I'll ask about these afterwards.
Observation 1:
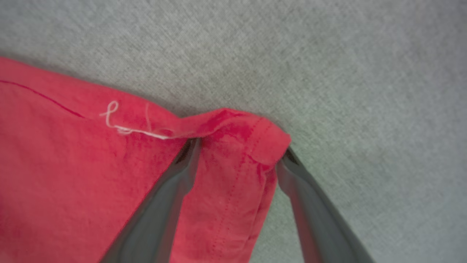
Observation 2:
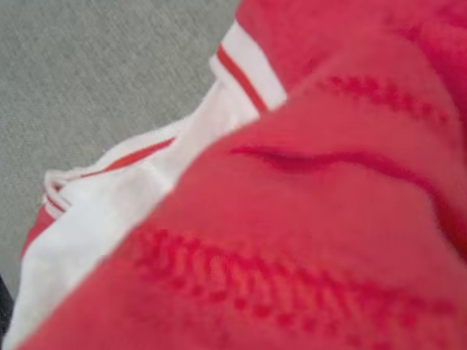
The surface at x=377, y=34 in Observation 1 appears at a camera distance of 82 millimeters.
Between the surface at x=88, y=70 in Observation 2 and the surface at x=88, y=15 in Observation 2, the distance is 19 millimeters.
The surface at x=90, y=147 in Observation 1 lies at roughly 92 millimeters from the camera.
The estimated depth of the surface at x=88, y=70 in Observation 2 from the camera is 141 millimeters.
